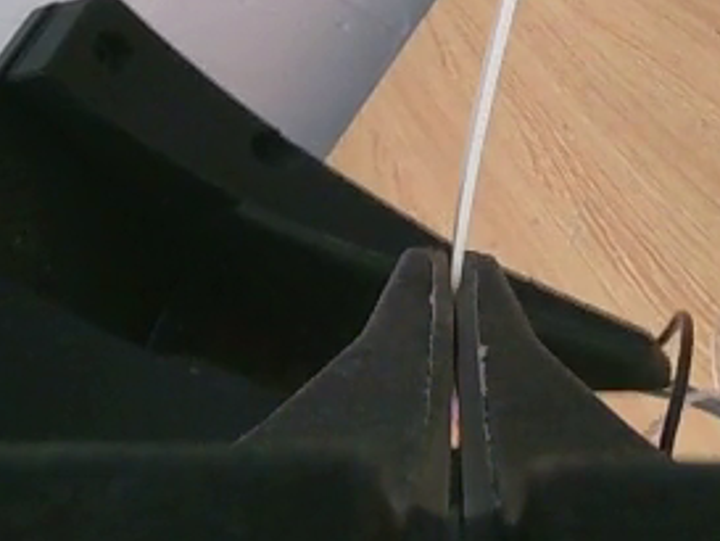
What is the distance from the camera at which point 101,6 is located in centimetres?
18.2

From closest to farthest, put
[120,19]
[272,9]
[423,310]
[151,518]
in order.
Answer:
[151,518], [423,310], [120,19], [272,9]

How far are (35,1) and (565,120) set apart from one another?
1.136 ft

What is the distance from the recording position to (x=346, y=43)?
737mm

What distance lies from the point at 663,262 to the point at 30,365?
34.7 centimetres

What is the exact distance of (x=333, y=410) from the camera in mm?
90

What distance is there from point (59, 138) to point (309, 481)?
155 mm

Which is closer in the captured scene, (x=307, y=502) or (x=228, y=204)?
(x=307, y=502)

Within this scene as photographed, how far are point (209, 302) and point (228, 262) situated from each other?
1.5cm

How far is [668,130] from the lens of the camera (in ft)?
1.552

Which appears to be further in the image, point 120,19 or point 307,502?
point 120,19

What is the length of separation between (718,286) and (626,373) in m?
0.266

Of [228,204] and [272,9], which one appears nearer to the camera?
[228,204]

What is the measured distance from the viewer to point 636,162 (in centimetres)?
48.4

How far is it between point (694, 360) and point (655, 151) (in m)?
0.106

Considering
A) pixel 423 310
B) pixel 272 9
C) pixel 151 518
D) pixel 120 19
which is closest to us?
pixel 151 518

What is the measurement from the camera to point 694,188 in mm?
450

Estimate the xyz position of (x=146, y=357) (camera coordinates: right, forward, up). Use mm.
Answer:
(-33, 168, -13)

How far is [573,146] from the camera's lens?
523mm

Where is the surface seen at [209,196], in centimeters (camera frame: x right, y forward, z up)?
(-2.6, 18.4, 1.3)

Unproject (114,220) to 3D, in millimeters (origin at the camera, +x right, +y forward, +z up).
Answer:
(-43, 192, 9)

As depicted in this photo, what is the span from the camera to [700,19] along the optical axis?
0.476 m

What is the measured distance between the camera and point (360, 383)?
0.096m
